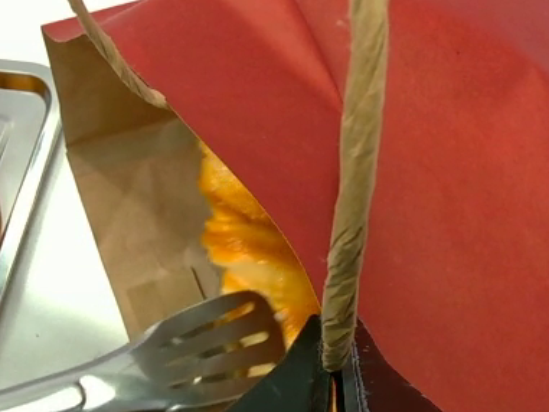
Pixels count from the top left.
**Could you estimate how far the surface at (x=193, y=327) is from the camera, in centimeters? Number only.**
24.4

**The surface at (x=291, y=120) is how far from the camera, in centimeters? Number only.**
20.7

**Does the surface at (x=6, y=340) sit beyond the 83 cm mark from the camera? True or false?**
false

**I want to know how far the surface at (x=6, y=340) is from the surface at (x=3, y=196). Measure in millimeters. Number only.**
101

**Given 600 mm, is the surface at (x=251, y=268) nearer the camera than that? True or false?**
true

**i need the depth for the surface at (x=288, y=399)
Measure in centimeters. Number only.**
8.7

